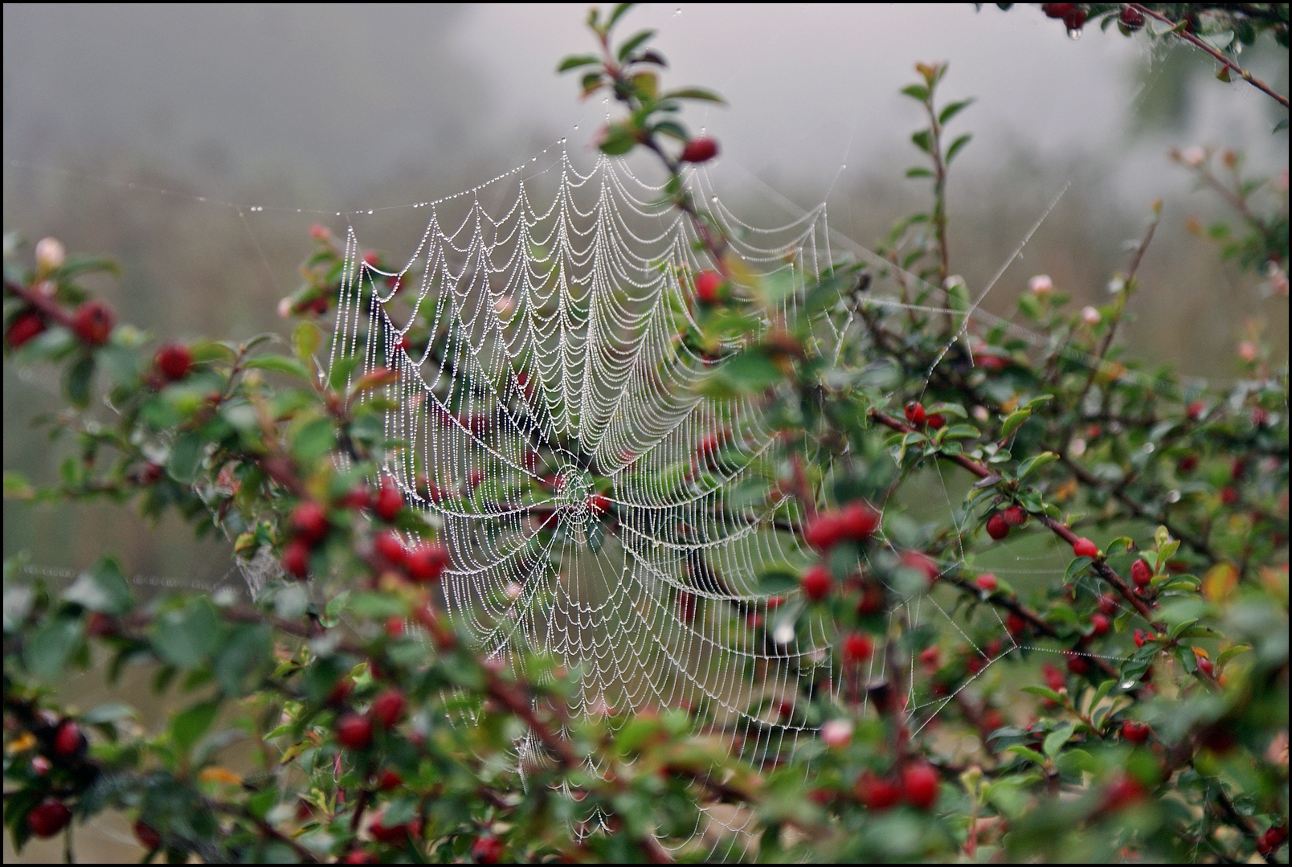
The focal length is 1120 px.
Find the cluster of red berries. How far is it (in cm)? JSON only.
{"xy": [899, 788], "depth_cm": 27.7}
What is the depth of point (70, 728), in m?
0.32
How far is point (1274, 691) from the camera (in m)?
0.25
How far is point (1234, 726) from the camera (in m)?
0.26
